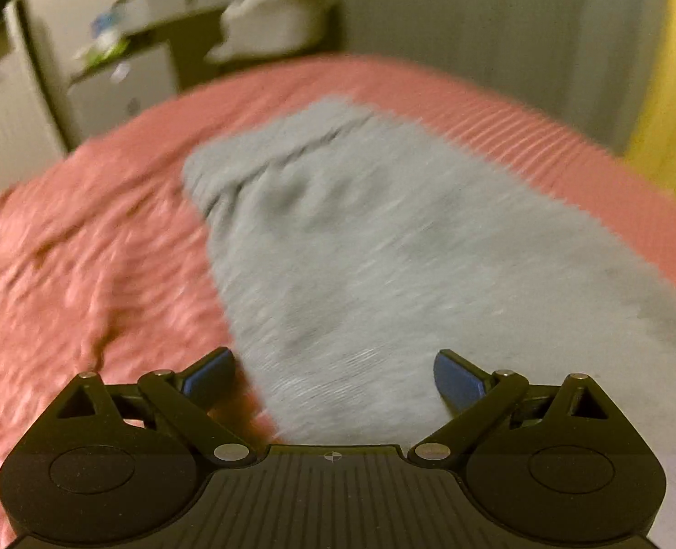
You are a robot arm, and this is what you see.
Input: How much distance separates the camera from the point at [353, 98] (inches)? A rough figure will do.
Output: Somewhere near 14 in.
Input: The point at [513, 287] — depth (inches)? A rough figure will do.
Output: 7 in or so.
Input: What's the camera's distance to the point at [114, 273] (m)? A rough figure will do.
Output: That's 0.19 m.
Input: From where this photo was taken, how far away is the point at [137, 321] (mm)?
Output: Approximately 174 mm.
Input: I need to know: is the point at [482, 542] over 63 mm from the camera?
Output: no
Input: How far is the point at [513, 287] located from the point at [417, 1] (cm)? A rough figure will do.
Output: Close to 128 cm.
